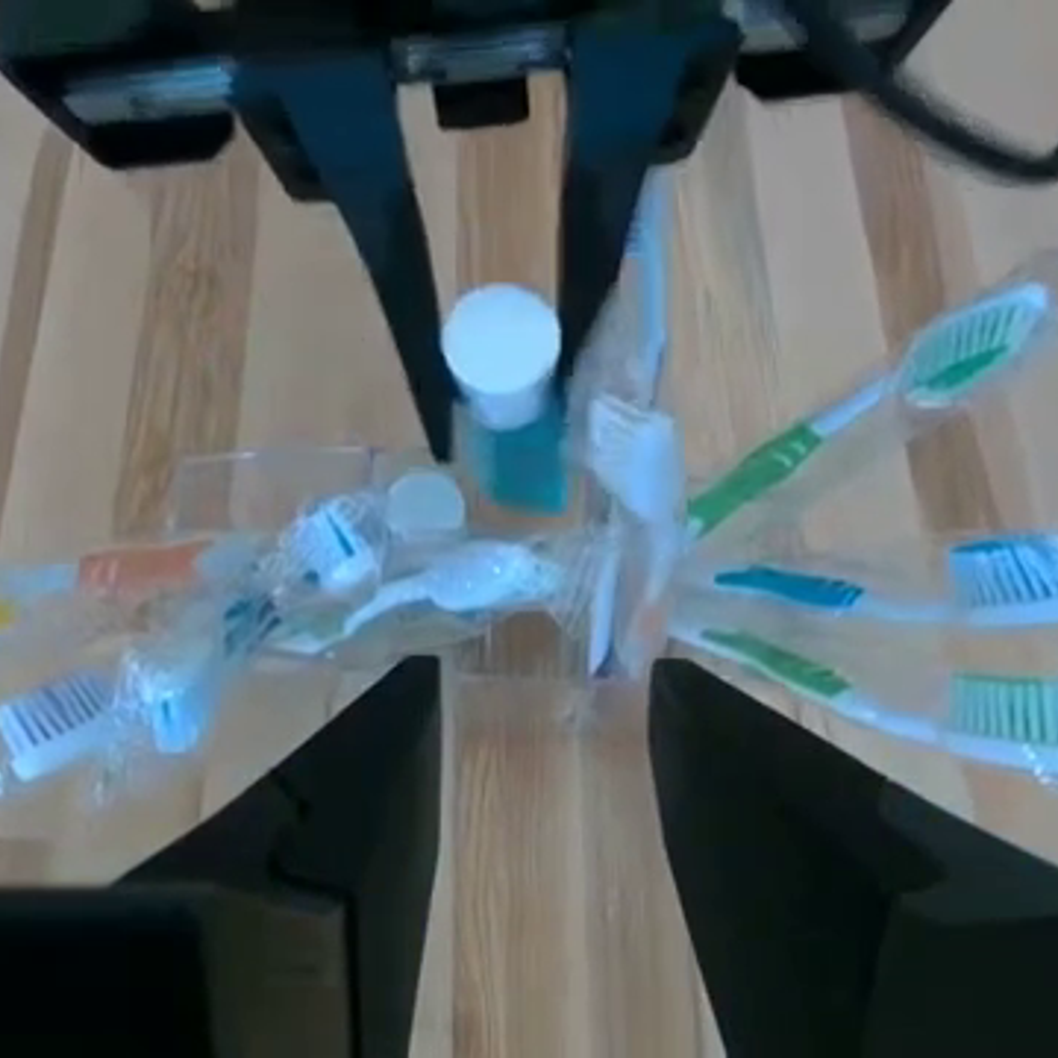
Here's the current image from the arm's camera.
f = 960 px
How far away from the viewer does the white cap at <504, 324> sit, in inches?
Around 6.9 in.

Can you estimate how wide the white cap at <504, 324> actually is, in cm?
Around 2.0 cm.

